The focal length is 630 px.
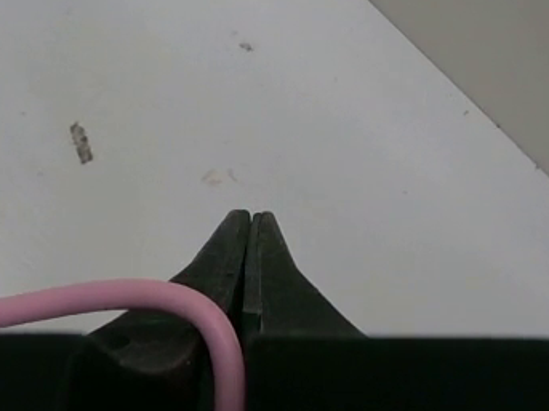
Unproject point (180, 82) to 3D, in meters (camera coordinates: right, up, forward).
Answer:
(-0.075, 0.099, 0.495)

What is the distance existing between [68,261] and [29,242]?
0.028 meters

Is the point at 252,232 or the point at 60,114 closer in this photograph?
the point at 252,232

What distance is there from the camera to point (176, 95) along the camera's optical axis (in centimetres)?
49.1

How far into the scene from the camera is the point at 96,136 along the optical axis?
45.5cm

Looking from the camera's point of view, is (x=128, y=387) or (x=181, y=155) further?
(x=181, y=155)

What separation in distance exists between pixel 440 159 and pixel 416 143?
0.094ft

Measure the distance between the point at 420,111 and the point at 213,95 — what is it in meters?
0.207

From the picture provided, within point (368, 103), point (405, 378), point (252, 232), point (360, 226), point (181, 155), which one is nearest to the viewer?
point (405, 378)

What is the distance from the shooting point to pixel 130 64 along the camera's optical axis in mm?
481

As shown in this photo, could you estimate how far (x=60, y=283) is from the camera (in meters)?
0.418

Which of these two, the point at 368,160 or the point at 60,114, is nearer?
the point at 60,114

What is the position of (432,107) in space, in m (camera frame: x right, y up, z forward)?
(0.153, 0.094, 0.599)

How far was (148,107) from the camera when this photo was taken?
478 mm

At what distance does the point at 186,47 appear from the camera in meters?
0.507

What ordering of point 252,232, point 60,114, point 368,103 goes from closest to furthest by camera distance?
point 252,232, point 60,114, point 368,103

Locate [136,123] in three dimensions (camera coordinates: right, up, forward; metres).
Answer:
(-0.104, 0.062, 0.470)

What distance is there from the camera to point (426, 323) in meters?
0.525

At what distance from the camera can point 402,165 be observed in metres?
0.562

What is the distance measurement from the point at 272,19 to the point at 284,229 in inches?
7.59

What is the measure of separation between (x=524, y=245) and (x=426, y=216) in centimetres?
11.2

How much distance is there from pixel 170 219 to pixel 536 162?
386 millimetres

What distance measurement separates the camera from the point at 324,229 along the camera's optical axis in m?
0.510
